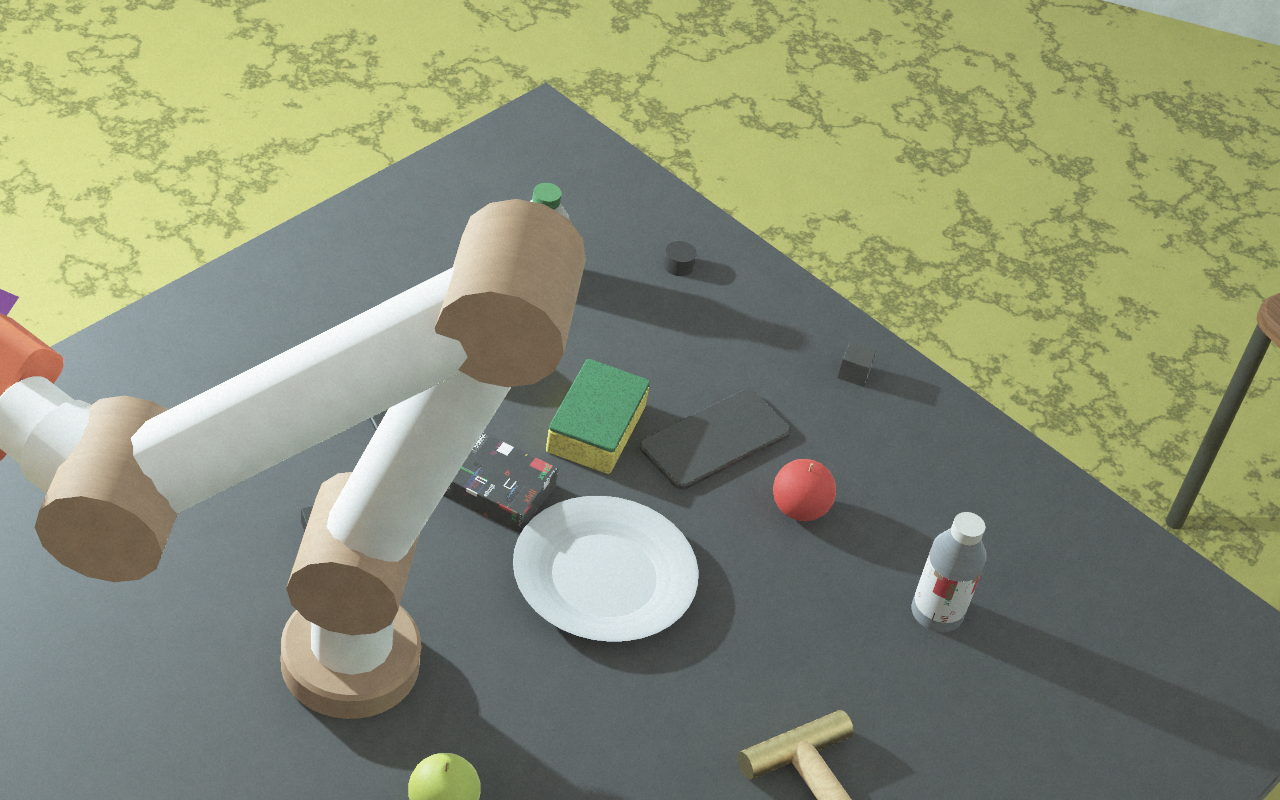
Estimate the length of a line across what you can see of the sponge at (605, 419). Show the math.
True span: about 7.8 cm
Edges: (564, 399), (631, 432)
Apparent span = sqrt((631 - 564)^2 + (432 - 399)^2) = 75 px
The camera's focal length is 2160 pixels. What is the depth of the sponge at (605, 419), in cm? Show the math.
Depth = focal length * true span / apparent span = 2160 * 7.8 / 75 = 224.6 cm
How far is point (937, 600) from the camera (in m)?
2.084
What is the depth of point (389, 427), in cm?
173.7
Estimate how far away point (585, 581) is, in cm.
209.6
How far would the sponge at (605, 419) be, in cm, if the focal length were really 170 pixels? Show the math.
Depth = focal length * true span / apparent span = 170 * 7.8 / 75 = 17.7 cm
